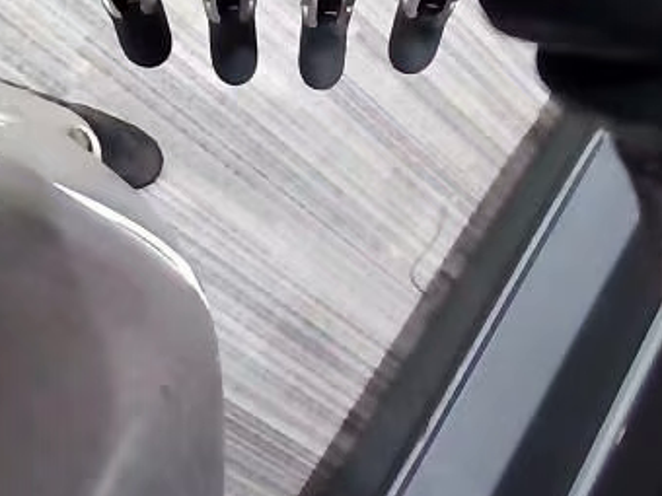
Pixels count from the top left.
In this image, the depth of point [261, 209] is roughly 631 millimeters.
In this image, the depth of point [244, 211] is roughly 623 millimeters.
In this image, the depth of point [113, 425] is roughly 115 millimeters.
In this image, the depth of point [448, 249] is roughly 737 millimeters.
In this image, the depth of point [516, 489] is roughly 645 millimeters.
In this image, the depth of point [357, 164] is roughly 673 millimeters.
